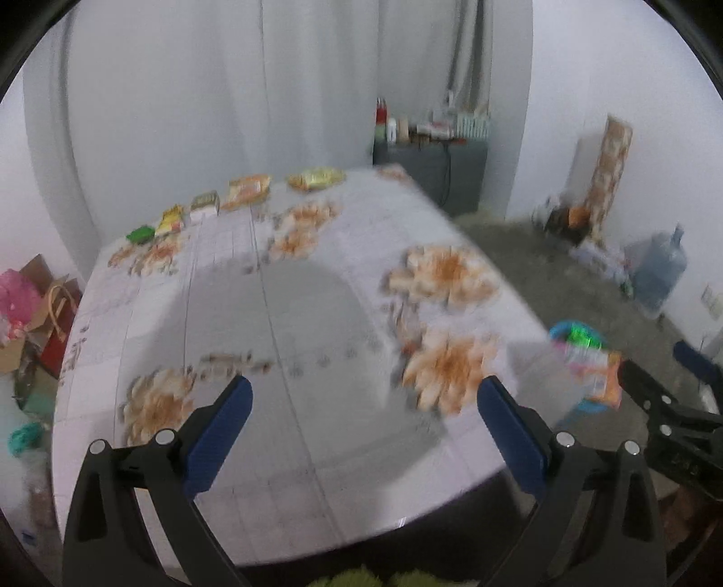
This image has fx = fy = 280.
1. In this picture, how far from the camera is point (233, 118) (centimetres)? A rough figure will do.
~75 cm
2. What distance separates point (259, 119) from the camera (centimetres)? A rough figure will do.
~80 cm
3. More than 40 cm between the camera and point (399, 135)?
yes
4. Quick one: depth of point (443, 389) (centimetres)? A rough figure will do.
~21 cm
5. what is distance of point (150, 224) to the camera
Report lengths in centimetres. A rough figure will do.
~42 cm
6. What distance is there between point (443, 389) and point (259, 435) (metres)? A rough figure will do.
~0.15 m
